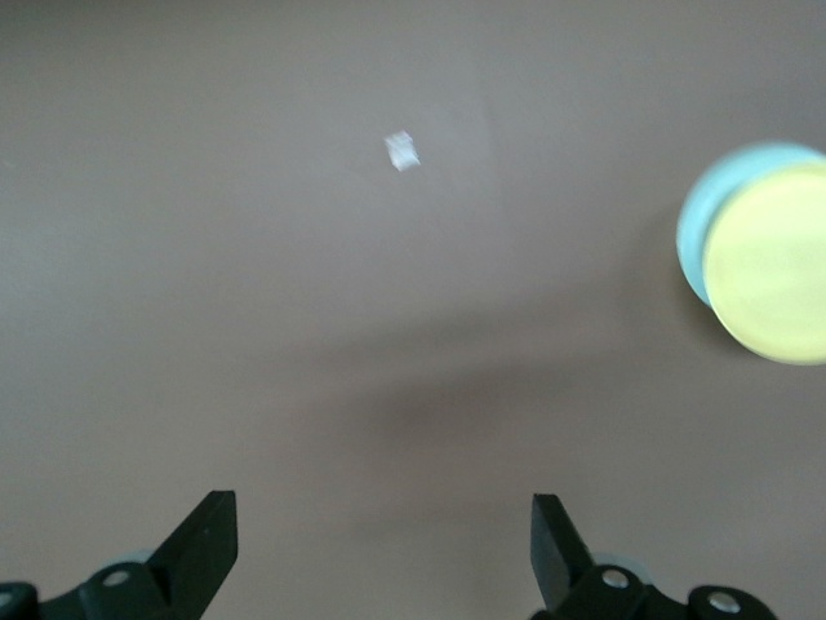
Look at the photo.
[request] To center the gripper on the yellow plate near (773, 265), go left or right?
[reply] right
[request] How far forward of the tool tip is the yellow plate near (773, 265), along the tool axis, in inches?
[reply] 10.1 inches
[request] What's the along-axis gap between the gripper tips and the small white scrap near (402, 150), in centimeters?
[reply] 36.2 centimeters
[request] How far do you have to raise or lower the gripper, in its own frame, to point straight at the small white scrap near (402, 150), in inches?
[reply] 7.8 inches up
